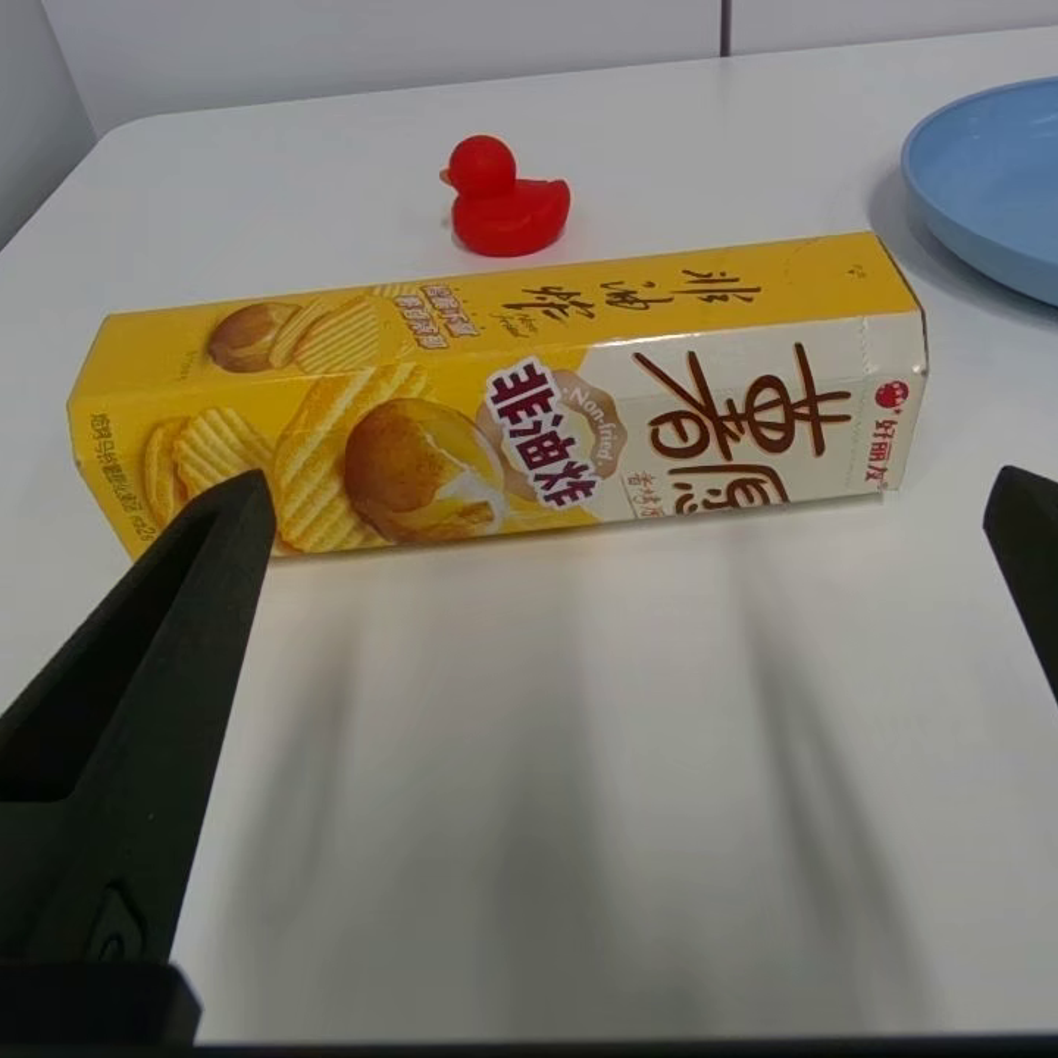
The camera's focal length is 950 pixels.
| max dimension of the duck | 5.1 cm |
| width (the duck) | 3.5 cm |
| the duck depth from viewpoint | 38.3 cm |
